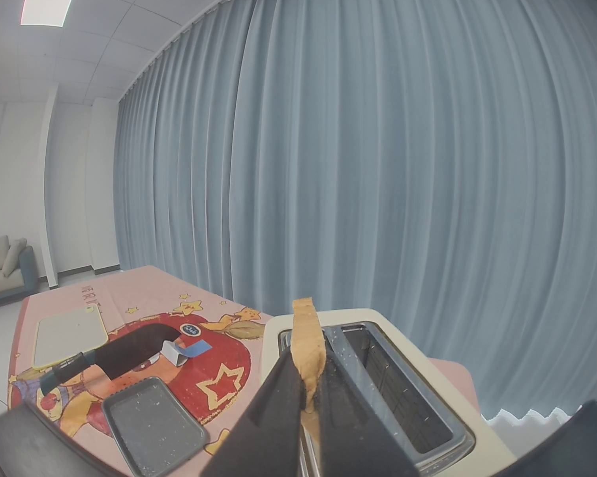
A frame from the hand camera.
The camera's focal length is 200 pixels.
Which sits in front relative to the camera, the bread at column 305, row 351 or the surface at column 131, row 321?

The bread at column 305, row 351

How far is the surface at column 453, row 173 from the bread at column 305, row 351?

87.2 centimeters

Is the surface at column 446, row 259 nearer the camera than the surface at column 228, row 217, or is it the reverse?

The surface at column 446, row 259

